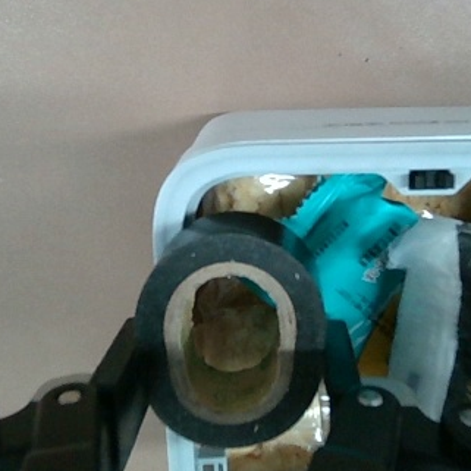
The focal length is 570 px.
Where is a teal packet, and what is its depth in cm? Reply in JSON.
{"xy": [348, 226], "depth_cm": 16.3}
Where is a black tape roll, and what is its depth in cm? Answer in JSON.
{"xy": [225, 410], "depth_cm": 14.2}
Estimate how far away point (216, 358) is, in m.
0.158
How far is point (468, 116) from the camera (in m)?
0.208
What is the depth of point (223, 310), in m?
0.163
